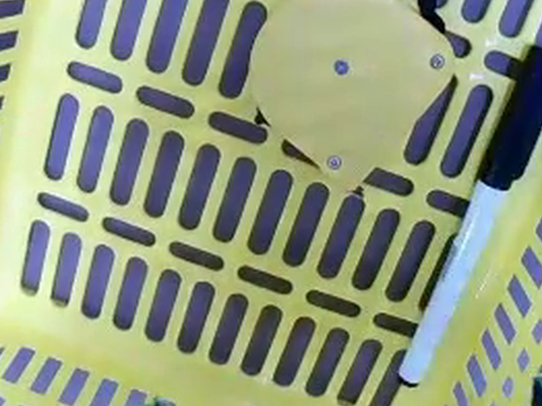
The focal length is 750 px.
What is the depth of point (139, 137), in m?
0.268
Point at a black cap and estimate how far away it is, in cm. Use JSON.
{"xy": [526, 117], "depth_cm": 24.4}
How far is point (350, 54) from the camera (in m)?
0.229
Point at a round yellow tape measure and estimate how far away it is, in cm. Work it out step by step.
Position in the image: (346, 85)
Opposite edges: (263, 28), (421, 119)
Span in the image = √((421 − 263)² + (119 − 28)²) = 182 px
Physical span ≈ 5.7 cm
Depth = focal length × physical span ÷ span in the image = 750 × 5.7 ÷ 182 = 23.5 cm
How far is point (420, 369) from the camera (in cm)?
29.0
